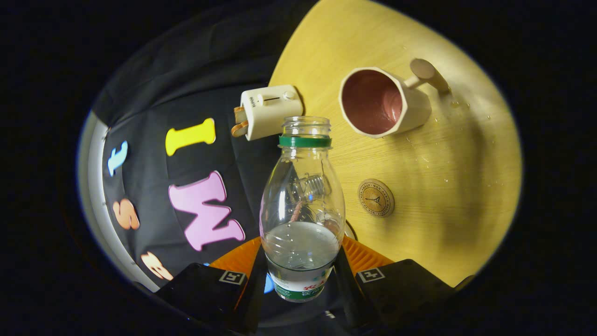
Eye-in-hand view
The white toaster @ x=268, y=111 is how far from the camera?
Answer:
Around 35.9 cm.
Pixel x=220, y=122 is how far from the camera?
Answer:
Around 65.9 cm.
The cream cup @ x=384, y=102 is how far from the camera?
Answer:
Around 18.2 cm.
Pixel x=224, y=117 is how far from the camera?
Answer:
Around 67.0 cm.
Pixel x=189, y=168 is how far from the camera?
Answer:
Around 56.6 cm.
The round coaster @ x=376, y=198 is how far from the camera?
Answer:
Around 29.7 cm.
